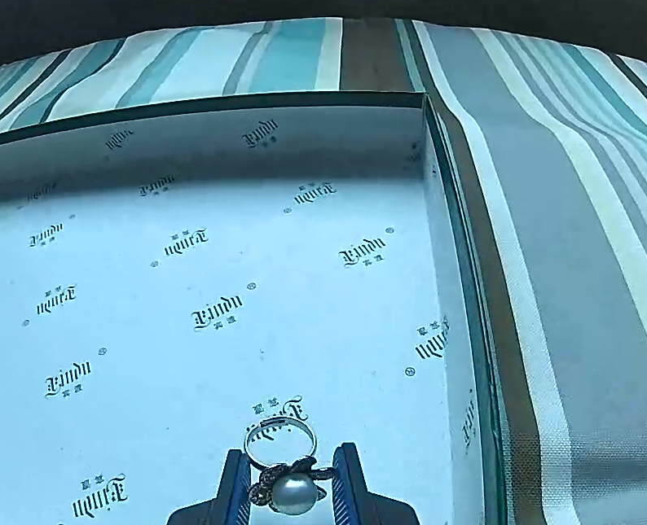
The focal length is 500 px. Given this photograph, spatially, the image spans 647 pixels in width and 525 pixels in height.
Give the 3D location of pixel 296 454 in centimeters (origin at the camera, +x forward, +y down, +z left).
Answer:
(13.6, 5.5, 0.8)

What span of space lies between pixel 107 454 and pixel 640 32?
0.843 metres

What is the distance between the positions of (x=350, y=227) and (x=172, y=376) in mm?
92

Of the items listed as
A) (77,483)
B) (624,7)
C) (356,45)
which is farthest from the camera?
(624,7)

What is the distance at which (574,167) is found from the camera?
0.238m

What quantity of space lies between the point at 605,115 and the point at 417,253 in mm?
242

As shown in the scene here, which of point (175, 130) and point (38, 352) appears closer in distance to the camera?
point (38, 352)

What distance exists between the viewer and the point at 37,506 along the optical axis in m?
0.123

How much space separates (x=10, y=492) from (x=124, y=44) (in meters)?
0.454

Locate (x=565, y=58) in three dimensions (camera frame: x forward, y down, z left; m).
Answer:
(0.396, -0.196, -0.222)

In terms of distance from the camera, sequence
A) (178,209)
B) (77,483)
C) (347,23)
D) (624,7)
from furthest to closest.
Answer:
(624,7)
(347,23)
(178,209)
(77,483)

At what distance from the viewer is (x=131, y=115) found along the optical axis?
227 mm

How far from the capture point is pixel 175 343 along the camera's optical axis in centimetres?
16.6

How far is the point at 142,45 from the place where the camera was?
42.8cm

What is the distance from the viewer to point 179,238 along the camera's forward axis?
0.204 meters

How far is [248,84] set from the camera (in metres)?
0.320

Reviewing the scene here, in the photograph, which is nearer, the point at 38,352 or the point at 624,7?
the point at 38,352

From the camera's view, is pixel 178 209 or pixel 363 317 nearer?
pixel 363 317

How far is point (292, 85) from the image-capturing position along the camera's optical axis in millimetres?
319

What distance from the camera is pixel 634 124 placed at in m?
0.309

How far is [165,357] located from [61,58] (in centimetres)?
47.5

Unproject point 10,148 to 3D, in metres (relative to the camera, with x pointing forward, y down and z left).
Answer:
(0.234, -0.071, 0.171)
